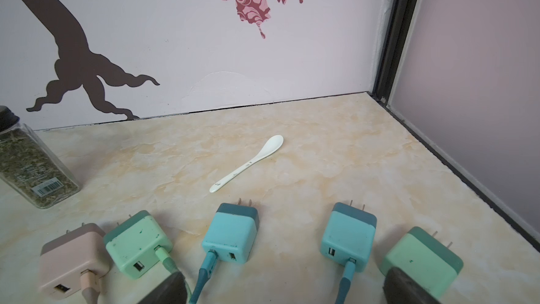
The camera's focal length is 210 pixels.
Where would the green adapter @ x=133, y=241 land, top or bottom, once the image is given a quarter-turn clockwise? -> top
If the gripper must move toward the green adapter, should it shift left or right in the camera image? -> left
